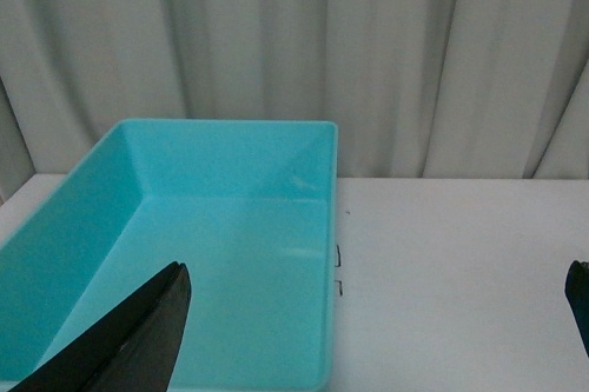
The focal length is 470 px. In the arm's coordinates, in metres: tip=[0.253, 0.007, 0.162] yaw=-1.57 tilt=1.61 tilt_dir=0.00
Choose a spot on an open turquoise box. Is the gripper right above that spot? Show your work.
Open turquoise box: at (93, 230)
Going straight down, the gripper lands: below the picture
Gap right in the picture ≈ -0.232 m
Gap up in the picture ≈ 0.297 m
Picture right, in the arm's axes = (cos(yaw), sin(yaw)) = (cos(-1.57), sin(-1.57)) = (0.001, -1.000)
Picture up, in the arm's axes = (-sin(yaw), cos(yaw)) = (1.000, 0.001)
Move = gap right × picture right + gap up × picture up = -0.232 × (0.001, -1.000) + 0.297 × (1.000, 0.001) = (0.297, 0.232) m
Target = tip + move = (0.253, 0.007) + (0.297, 0.232) = (0.550, 0.239) m
Distance to move = √(0.297² + 0.232²) = 0.377 m
Lined up (within 0.02 m)? 0.377 ≥ 0.02, so no
